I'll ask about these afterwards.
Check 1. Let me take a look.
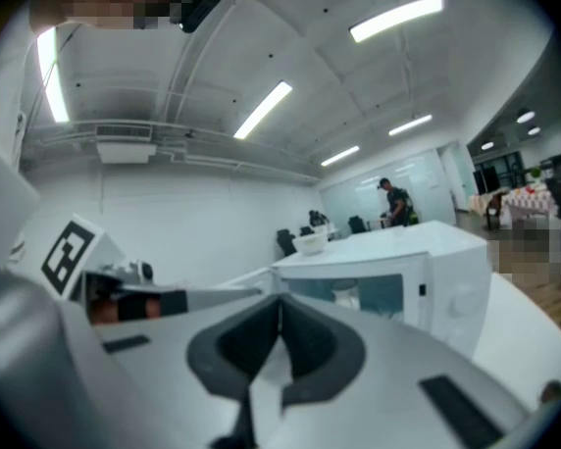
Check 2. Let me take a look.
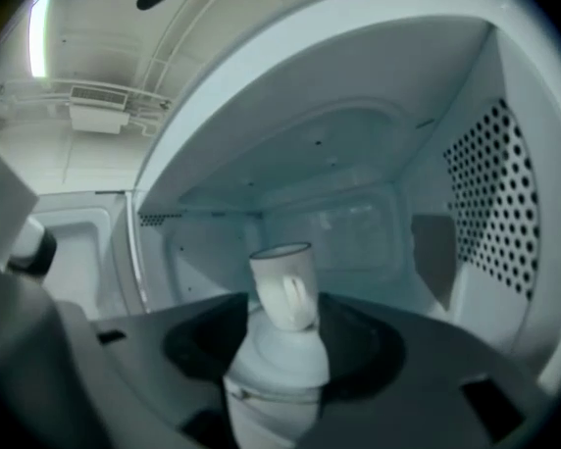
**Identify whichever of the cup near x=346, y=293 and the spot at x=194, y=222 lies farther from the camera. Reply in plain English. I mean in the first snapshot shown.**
The more distant is the spot at x=194, y=222.

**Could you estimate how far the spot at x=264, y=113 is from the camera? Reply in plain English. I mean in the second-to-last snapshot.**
Estimated at 185 centimetres.

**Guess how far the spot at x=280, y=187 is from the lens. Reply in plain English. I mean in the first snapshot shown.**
Approximately 462 centimetres.

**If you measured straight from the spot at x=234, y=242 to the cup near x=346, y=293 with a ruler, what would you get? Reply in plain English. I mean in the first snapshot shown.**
The distance is about 315 centimetres.

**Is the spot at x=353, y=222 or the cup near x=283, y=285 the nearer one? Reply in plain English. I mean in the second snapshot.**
The cup near x=283, y=285 is closer.

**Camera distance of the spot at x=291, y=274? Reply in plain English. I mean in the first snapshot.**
Somewhere near 34 centimetres.

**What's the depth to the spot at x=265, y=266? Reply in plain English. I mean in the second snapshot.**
It's 14 centimetres away.

